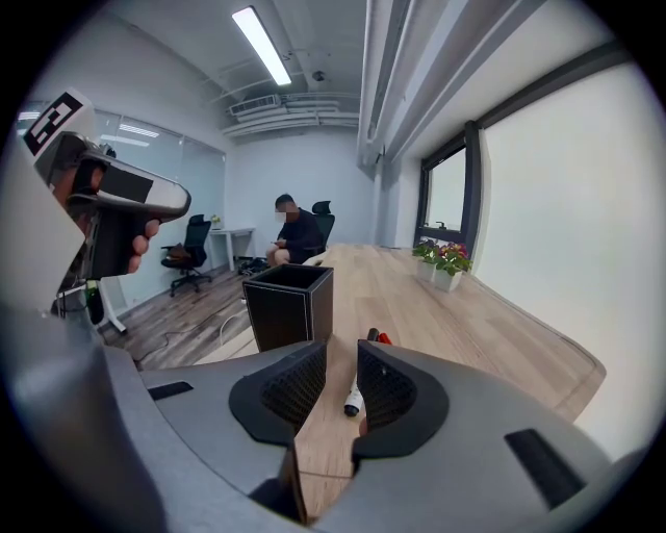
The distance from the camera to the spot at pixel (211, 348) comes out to 93 centimeters.
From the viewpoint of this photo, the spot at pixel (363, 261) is 76 centimeters away.
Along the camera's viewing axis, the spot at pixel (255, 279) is 18 centimeters out.
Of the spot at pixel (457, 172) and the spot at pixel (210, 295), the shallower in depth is the spot at pixel (457, 172).
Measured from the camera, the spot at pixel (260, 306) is 16 centimeters away.
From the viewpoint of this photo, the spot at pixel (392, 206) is 201 centimeters away.
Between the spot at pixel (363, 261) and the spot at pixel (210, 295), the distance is 206 centimeters.
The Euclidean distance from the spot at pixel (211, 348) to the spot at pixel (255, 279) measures 133 centimeters.
